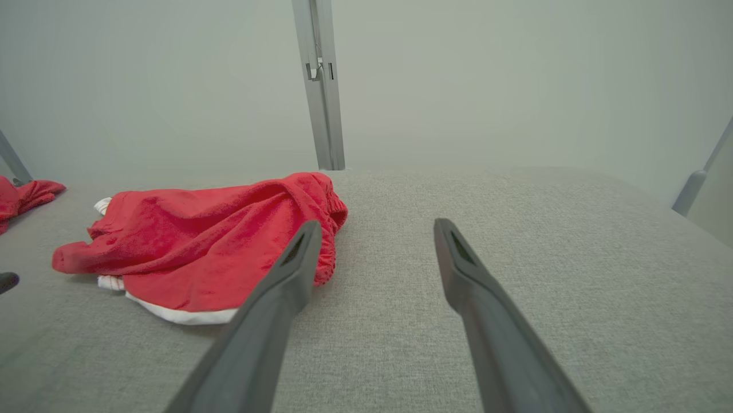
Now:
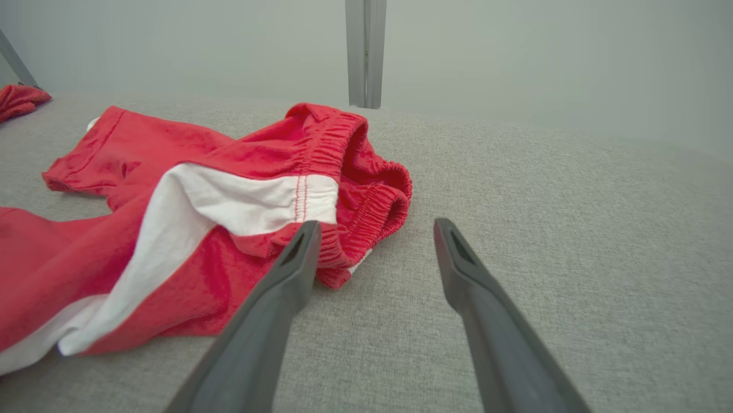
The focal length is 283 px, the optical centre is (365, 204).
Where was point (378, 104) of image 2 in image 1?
[343, 165]
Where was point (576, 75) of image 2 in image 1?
[494, 126]
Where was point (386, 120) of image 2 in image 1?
[343, 177]
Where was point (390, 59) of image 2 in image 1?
[347, 130]
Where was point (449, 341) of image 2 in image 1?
[382, 307]
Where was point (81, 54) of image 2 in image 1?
[78, 150]
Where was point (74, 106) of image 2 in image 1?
[90, 193]
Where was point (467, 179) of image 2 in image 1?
[399, 210]
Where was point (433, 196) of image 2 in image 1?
[374, 224]
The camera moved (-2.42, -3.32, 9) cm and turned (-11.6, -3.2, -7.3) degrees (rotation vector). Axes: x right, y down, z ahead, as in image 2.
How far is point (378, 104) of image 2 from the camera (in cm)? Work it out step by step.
Match in image 1: (343, 165)
Lens distortion: small
Corrected for the turn = (343, 165) rotated by (11.6, 3.2, 7.3) degrees = (367, 103)
Disparity in x = 367 - 378 = -11 px
Pixels from centre = 367 - 365 = 2 px
Depth = (focal length · move right - pixels from centre · move ahead) / disparity = (283 · (-2.42) - 2 · 9) / (-11) = (-684.86 - 18) / (-11) = -702.86 / (-11) = 63.9 cm
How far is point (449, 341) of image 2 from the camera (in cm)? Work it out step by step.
Match in image 1: (382, 307)
Lens distortion: small
Corrected for the turn = (382, 307) rotated by (11.6, 3.2, 7.3) degrees = (388, 248)
Disparity in y = 248 - 341 = -93 px
Pixels from centre = 248 - 204 = 44 px
Depth = (focal length · move down - pixels from centre · move ahead) / disparity = (283 · (-3.32) - 44 · 9) / (-93) = (-939.56 - 396) / (-93) = -1335.56 / (-93) = 14.4 cm
